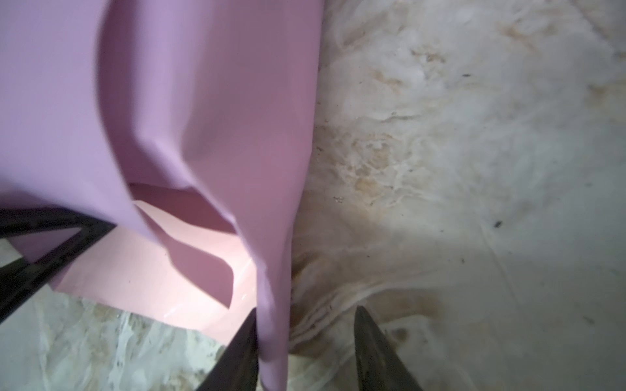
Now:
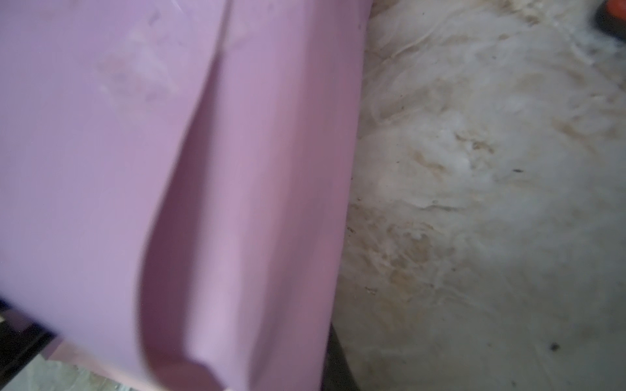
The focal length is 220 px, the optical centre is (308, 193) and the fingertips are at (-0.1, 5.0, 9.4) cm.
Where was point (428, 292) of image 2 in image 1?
[388, 193]
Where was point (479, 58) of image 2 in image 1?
out of view
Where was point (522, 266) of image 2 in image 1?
[470, 158]
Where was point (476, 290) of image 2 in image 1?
[430, 185]
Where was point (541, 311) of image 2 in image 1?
[487, 195]
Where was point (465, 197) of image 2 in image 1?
[420, 106]
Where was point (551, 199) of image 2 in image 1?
[495, 97]
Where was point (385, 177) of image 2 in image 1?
[349, 97]
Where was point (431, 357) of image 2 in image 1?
[391, 248]
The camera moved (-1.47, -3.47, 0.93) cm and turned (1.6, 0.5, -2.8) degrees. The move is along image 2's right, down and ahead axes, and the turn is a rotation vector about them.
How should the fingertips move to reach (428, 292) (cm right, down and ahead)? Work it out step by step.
Match in image 1: (388, 193)
Lens distortion: small
With the camera's turn undone = (388, 193) rotated by (-1.6, -0.5, 2.8) degrees = (386, 203)
Parallax in y = 203 - 292 = -89 px
Pixels from centre = 203 - 193 = 10 px
Depth = (focal length * move down - pixels from centre * move ahead) / parallax = (220 * (-3.47) - 10 * 0.93) / (-89) = (-763.4 - 9.3) / (-89) = -772.7 / (-89) = 8.7 cm
Right of the camera ~ 4.8 cm
Down from the camera ~ 3.7 cm
From the fingertips = (right, down, depth) - fingertips = (4.8, 3.7, 8.7) - (-0.1, 5.0, 9.4) = (4.9, -1.3, -0.7) cm
Would closing now pinch that exact spot? maybe
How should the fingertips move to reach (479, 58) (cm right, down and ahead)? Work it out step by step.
Match in image 1: out of view, so can't triangulate
Depth by eye ~ 10.2 cm
Right of the camera ~ 8.0 cm
Down from the camera ~ -5.9 cm
From the fingertips = (right, down, depth) - fingertips = (8.0, -5.9, 10.2) - (-0.1, 5.0, 9.4) = (8.1, -10.9, 0.8) cm
Would closing now pinch that exact spot? no
